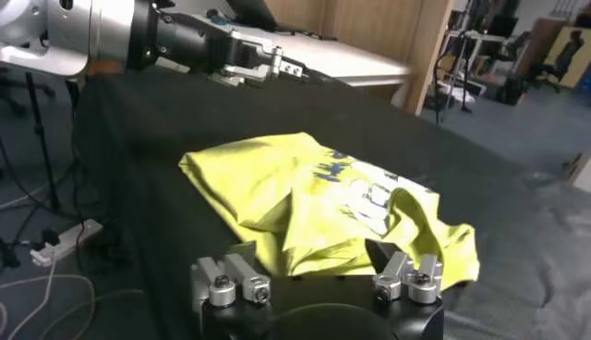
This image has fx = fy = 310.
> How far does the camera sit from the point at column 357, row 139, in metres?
0.527
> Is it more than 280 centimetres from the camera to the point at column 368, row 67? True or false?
False
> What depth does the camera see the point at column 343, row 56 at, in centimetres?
125.2
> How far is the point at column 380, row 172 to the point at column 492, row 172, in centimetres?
26.3
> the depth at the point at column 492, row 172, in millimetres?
488
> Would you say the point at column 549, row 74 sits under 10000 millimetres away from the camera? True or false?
True
